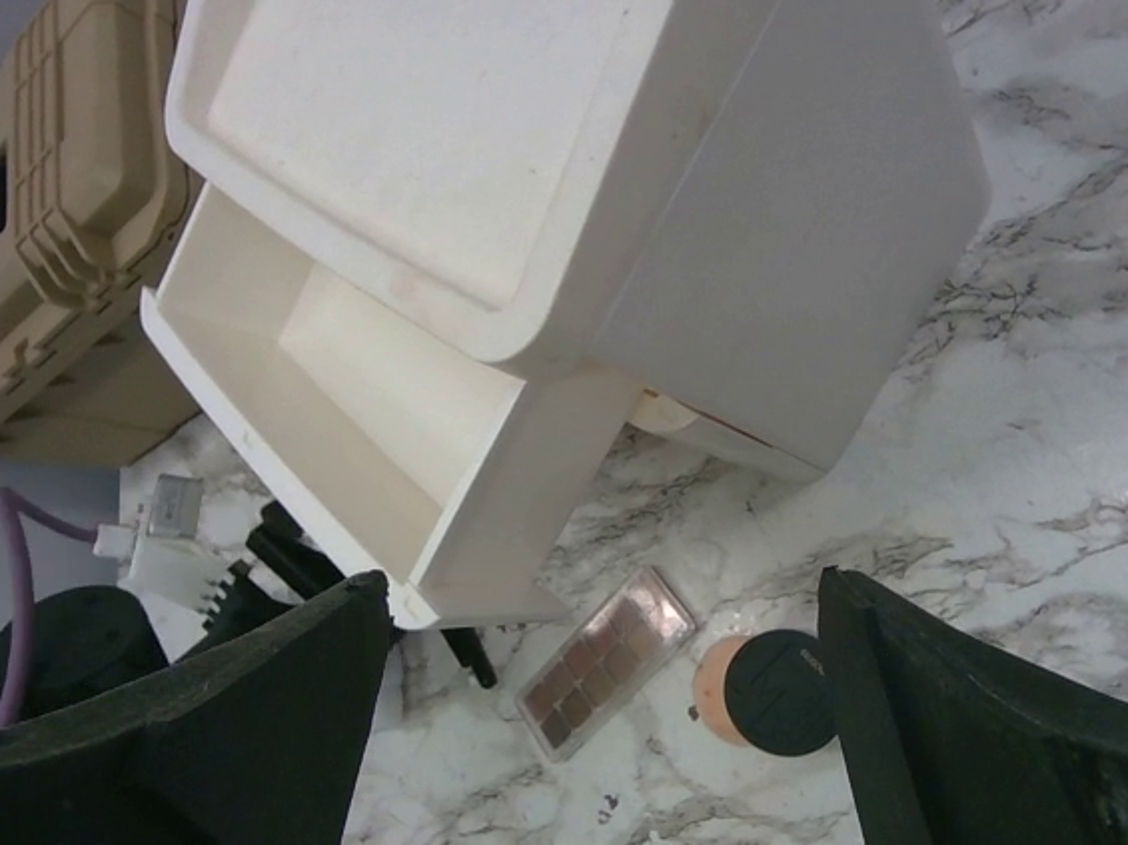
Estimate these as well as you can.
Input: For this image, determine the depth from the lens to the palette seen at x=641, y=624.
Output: 0.471 m or so.
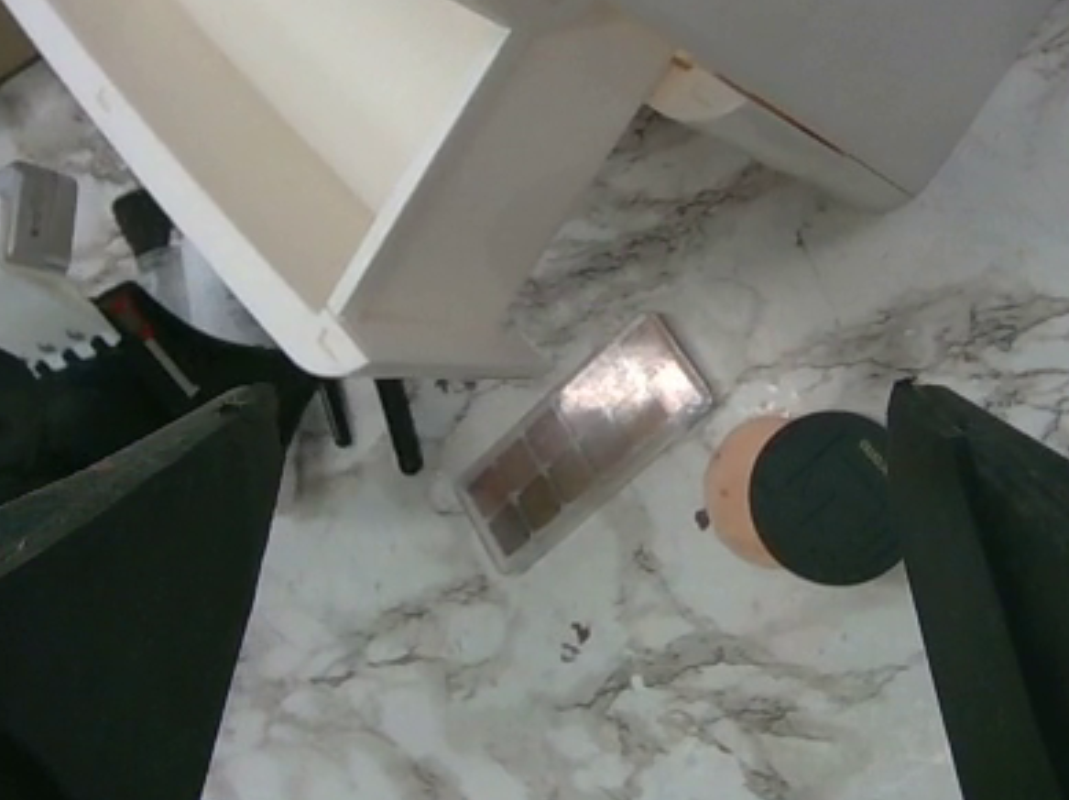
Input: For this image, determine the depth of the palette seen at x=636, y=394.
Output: 0.467 m or so.
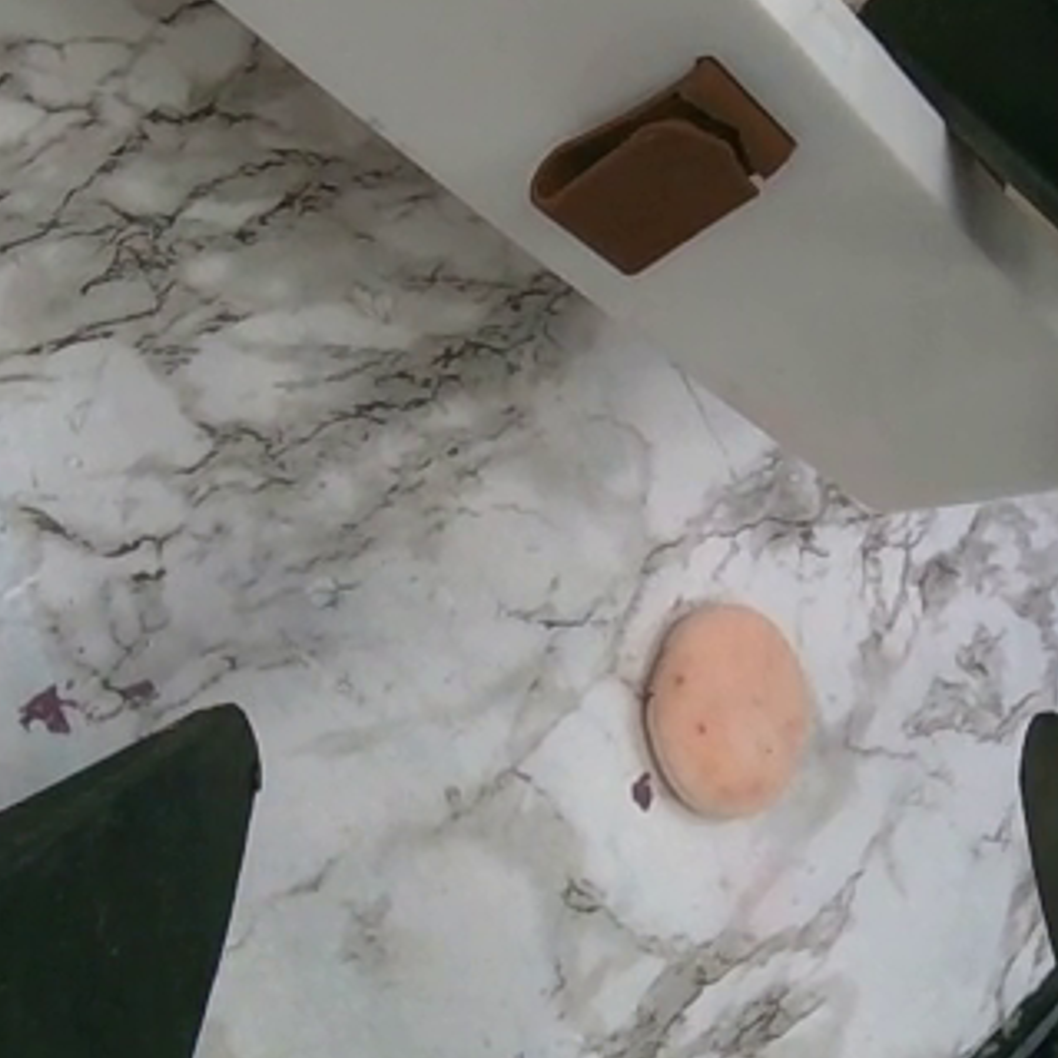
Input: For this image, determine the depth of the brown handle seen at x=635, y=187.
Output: 0.195 m or so.
